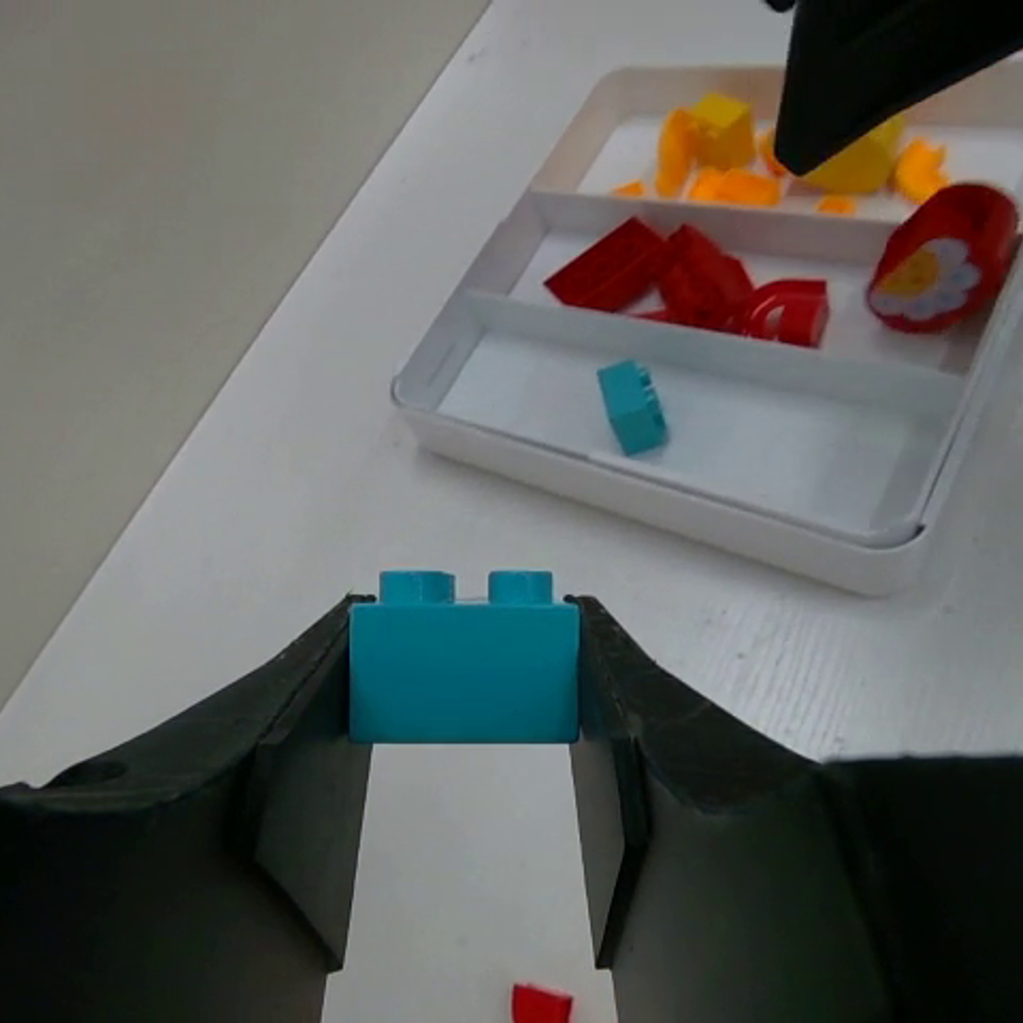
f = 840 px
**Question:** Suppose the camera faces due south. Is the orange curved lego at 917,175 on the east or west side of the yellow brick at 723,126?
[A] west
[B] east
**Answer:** [A]

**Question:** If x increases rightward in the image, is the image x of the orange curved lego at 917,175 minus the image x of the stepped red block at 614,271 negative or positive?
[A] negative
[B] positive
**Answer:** [B]

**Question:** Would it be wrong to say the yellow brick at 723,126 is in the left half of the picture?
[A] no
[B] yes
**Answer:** [B]

